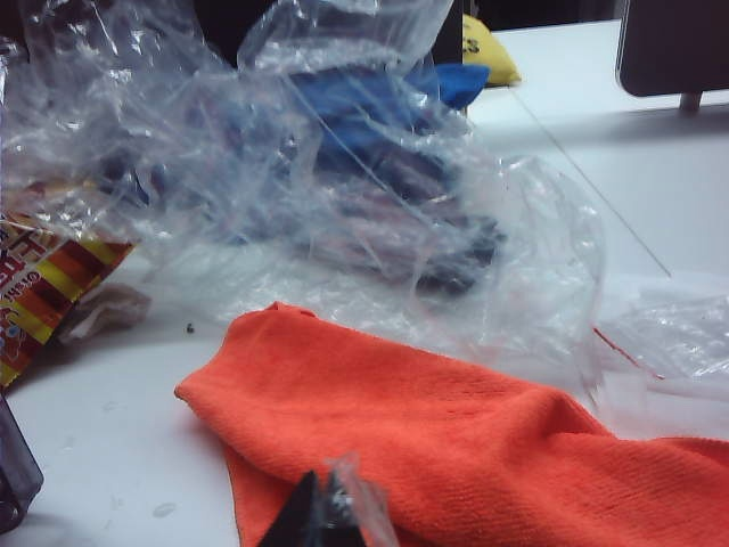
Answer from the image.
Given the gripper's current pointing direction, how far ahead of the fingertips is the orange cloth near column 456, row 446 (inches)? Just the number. 3.8
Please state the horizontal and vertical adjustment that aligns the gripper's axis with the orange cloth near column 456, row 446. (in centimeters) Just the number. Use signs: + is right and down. 4.5, 10.6
